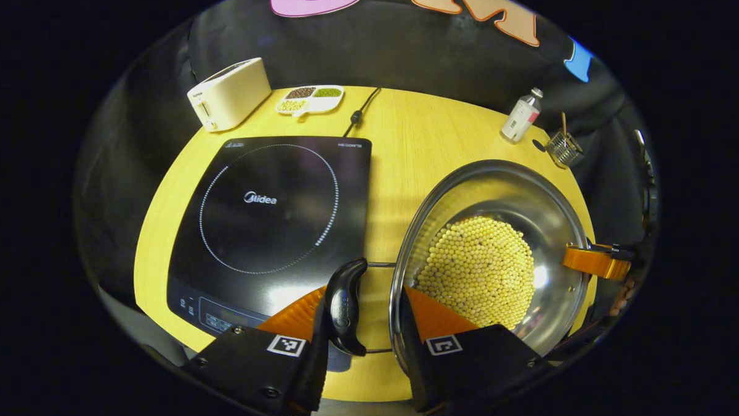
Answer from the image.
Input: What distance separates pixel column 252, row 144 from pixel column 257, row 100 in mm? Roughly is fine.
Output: 265
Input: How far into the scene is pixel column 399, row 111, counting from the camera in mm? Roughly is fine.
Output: 409
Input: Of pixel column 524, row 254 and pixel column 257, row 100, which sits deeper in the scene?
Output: pixel column 257, row 100
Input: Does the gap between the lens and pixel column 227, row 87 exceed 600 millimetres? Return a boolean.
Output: False
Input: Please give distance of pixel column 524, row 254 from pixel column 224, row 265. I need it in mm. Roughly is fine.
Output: 367
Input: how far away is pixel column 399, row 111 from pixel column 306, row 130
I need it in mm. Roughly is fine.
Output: 221
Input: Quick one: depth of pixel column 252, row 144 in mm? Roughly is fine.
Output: 266
